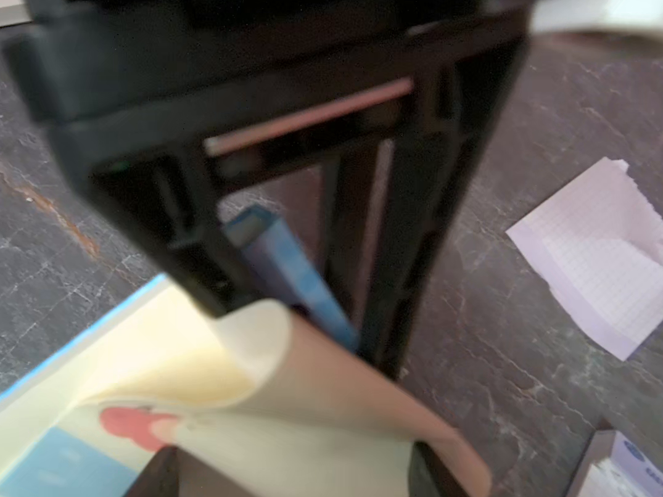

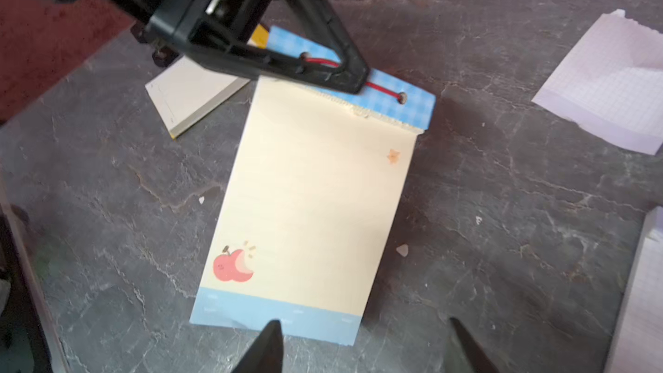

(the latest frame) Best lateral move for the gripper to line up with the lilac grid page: right.
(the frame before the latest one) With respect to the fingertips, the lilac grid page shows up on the right side of the frame.
